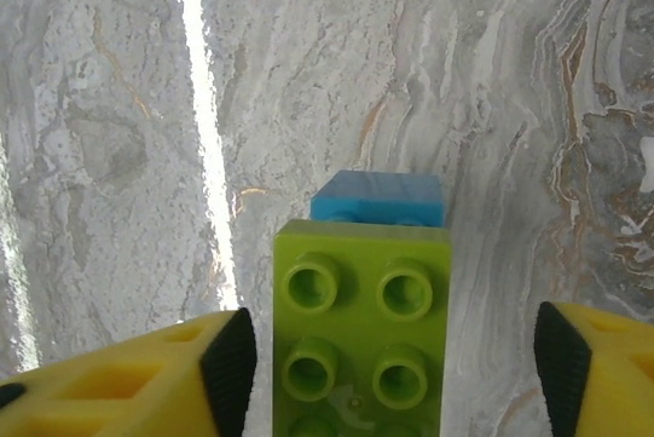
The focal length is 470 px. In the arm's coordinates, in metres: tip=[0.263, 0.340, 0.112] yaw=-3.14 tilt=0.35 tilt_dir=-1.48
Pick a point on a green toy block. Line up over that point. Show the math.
Green toy block: pixel (363, 343)
Where the gripper would land: (393, 328)
Gap right in the picture ≈ -0.005 m
Gap up in the picture ≈ 0.002 m
Picture right, in the arm's axes = (cos(yaw), sin(yaw)) = (cos(-3.14), sin(-3.14)) = (-1.000, -0.002)
Picture up, in the arm's axes = (-sin(yaw), cos(yaw)) = (0.002, -1.000)
Move = gap right * picture right + gap up * picture up = -0.005 * (-1.000, -0.002) + 0.002 * (0.002, -1.000) = (0.005, -0.002) m
New position = tip + move = (0.263, 0.340) + (0.005, -0.002) = (0.268, 0.338) m
Distance to move = sqrt(0.005^2 + (-0.002)^2) = 0.005 m
Lined up before moving (within 0.02 m)? 0.005 < 0.02, so yes
